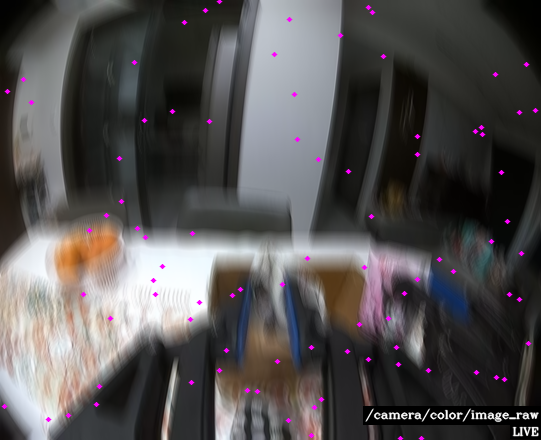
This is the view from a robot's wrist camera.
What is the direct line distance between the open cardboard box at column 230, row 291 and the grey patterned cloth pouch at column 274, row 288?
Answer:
22.8 centimeters
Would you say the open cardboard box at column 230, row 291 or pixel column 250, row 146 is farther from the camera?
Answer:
Pixel column 250, row 146
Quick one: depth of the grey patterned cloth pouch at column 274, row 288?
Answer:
10.9 centimeters
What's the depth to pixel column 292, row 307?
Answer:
9.2 centimeters
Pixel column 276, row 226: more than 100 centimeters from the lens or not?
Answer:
No
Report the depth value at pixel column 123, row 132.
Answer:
114.5 centimeters
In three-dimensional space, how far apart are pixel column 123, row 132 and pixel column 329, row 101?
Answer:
149.5 centimeters
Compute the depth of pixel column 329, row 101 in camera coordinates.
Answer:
115.1 centimeters
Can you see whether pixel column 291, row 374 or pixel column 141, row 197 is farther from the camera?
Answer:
Pixel column 141, row 197
